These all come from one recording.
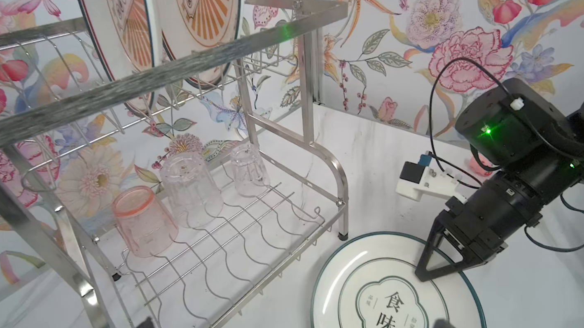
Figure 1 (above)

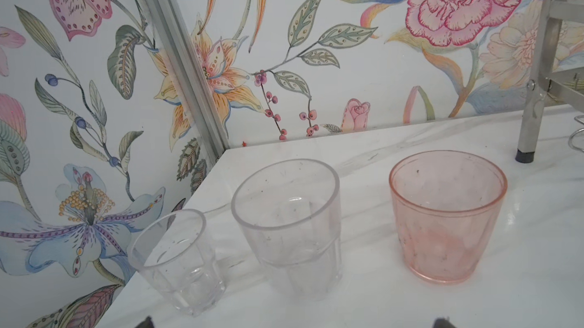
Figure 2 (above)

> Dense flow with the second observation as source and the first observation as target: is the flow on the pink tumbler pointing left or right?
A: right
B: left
B
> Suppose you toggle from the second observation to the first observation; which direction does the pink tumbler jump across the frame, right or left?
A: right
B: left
B
